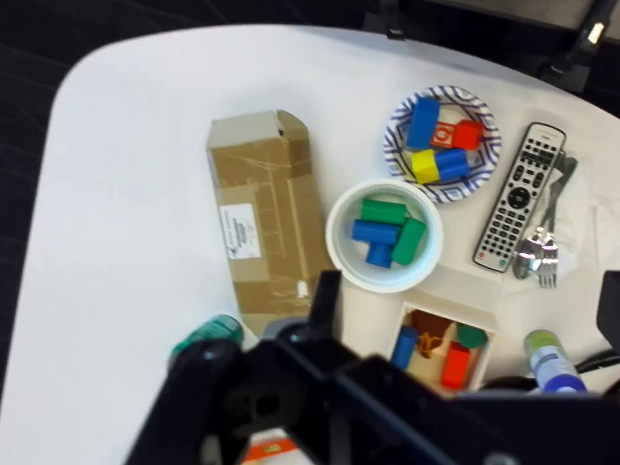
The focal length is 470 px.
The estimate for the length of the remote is 20.7 cm.
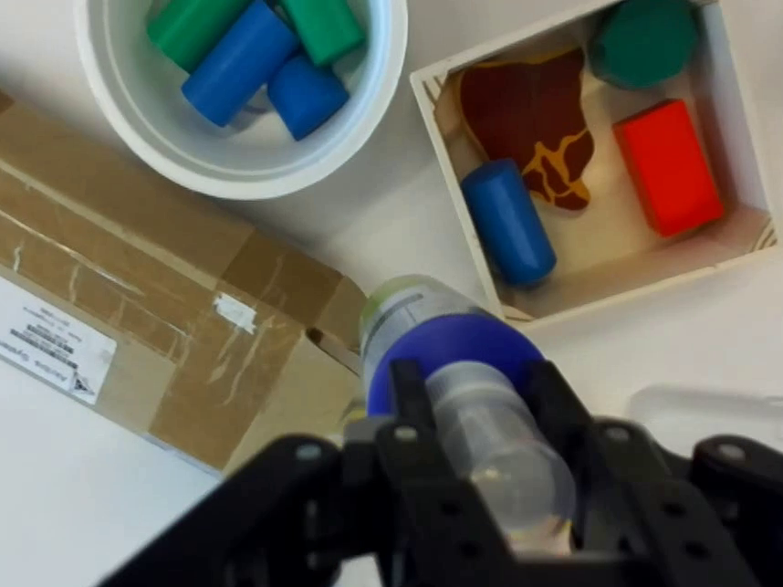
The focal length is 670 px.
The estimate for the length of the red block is 6.4 cm.
